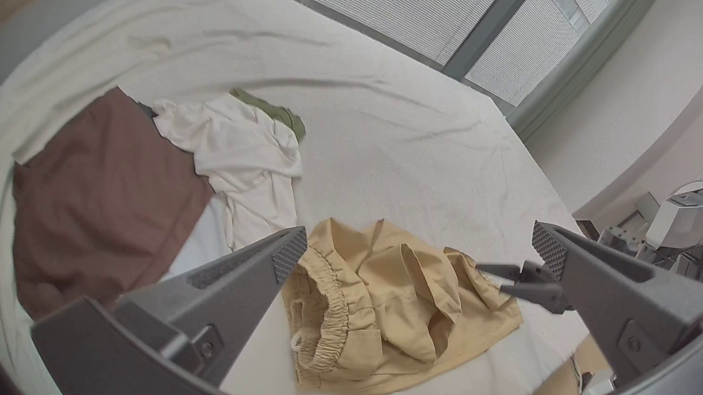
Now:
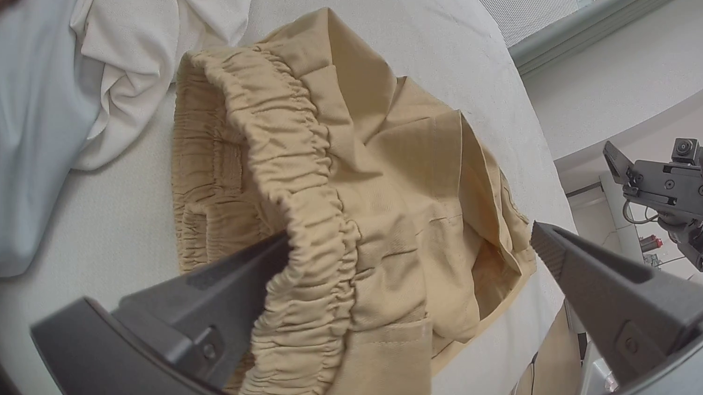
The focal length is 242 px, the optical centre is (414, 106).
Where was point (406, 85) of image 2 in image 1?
[383, 224]
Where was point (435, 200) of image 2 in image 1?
[395, 287]
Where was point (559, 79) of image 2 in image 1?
[566, 126]
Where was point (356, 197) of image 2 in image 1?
[347, 291]
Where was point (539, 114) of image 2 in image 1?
[558, 165]
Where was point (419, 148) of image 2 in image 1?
[384, 264]
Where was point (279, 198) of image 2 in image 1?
[325, 293]
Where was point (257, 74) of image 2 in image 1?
[312, 260]
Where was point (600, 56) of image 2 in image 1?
[597, 92]
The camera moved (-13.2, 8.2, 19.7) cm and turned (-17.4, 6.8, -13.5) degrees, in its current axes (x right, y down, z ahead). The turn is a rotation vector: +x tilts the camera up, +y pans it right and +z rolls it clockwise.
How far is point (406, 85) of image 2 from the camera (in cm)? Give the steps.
In image 1: (383, 224)
Lens distortion: too large to triangulate
Estimated depth ≈ 23.6 cm
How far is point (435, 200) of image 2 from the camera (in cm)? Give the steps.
In image 1: (395, 287)
Lens distortion: too large to triangulate
Estimated depth ≈ 16.4 cm
